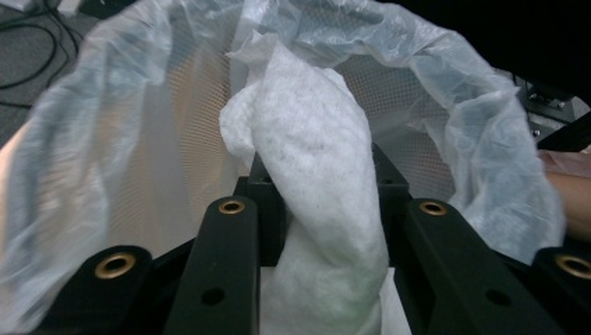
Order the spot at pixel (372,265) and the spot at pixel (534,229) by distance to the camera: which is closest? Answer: Of the spot at pixel (372,265) and the spot at pixel (534,229), the camera is closer to the spot at pixel (372,265).
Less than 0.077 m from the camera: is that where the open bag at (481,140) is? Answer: no
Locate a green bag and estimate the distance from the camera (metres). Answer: I don't see the green bag anywhere in the frame.
